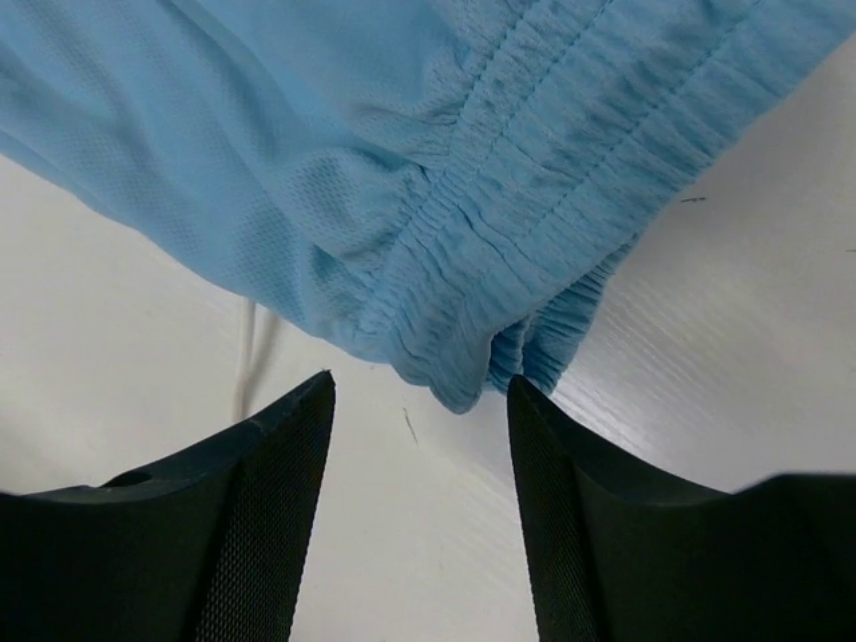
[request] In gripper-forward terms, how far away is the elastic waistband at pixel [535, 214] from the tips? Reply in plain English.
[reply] The elastic waistband at pixel [535, 214]: 3.1 cm.
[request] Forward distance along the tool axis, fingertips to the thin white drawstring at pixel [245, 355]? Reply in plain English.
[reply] 5.0 cm from the fingertips.
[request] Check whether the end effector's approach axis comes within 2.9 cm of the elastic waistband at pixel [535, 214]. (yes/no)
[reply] no
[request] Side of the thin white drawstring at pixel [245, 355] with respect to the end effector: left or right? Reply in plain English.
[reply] The thin white drawstring at pixel [245, 355]? left.
